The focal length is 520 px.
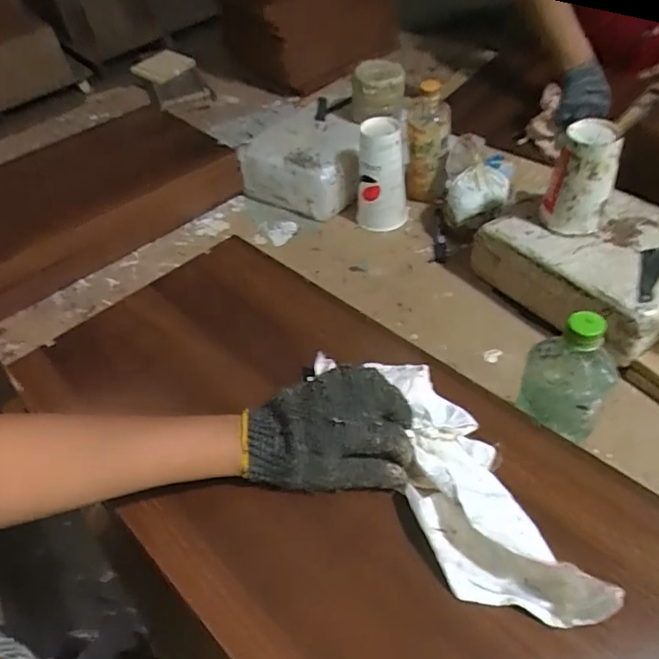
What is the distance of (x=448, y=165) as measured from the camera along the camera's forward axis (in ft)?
2.64

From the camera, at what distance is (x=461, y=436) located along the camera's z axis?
46.3cm

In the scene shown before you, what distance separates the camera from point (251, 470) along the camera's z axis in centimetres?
42.9

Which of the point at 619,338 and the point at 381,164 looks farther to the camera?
the point at 381,164

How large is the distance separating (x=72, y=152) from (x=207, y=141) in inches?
8.55

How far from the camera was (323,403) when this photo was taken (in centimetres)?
43.6

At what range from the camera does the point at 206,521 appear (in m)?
0.43

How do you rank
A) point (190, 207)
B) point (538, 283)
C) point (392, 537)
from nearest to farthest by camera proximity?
1. point (392, 537)
2. point (538, 283)
3. point (190, 207)

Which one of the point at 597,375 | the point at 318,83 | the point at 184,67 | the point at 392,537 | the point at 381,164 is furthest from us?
the point at 184,67

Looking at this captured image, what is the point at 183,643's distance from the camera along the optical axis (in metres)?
0.47

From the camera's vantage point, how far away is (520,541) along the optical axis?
0.39 metres

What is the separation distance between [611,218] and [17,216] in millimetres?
981

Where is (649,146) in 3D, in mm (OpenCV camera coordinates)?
(454, -260, 739)

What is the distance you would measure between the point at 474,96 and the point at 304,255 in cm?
48.0

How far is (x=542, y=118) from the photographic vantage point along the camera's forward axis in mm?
886

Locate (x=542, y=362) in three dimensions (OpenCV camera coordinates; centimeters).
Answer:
(20.1, 3.1, 49.2)

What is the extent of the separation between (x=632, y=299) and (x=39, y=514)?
2.056ft

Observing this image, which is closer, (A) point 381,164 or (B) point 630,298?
(B) point 630,298

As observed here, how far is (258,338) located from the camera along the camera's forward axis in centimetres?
60.0

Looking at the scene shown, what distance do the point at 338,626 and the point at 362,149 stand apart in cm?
61.8

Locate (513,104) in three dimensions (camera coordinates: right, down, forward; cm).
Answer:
(33.4, -40.8, 94.4)

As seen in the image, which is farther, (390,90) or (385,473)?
(390,90)

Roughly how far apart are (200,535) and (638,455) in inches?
18.72
